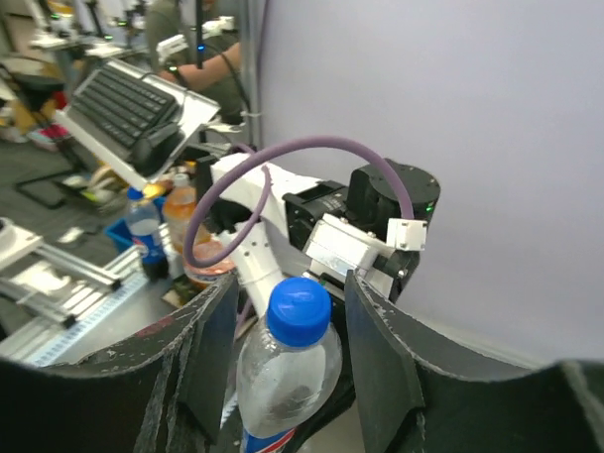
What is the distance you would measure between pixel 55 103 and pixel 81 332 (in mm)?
2459

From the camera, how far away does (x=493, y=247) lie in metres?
0.70

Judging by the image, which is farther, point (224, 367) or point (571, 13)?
point (571, 13)

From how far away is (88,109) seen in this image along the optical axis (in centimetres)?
80.7

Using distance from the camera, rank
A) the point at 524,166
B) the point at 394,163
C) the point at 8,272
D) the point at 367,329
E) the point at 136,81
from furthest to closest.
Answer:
the point at 8,272
the point at 136,81
the point at 524,166
the point at 394,163
the point at 367,329

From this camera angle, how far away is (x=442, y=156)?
0.66 m

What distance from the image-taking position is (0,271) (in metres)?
0.86

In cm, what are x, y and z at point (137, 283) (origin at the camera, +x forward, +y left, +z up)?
(87.8, 37.4, -13.1)

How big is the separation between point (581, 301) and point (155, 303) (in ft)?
2.71

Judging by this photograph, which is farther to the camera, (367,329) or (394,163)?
(394,163)

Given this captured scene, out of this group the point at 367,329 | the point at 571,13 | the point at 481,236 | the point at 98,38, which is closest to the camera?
the point at 367,329

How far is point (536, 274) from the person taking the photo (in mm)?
693

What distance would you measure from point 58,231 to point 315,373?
244.2 centimetres

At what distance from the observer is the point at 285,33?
2.212ft

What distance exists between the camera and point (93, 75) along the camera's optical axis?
867mm

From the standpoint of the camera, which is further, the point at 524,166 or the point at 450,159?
the point at 450,159

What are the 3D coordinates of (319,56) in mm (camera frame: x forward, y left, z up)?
(667, -31, 293)

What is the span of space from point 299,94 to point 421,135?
237 mm

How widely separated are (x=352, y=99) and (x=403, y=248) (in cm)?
51.4

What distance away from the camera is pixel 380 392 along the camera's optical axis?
0.09 m

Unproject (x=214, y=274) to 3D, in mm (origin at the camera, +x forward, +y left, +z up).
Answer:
(777, 174, -95)

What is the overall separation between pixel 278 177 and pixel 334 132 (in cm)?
31.9

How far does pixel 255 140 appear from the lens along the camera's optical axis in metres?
0.80
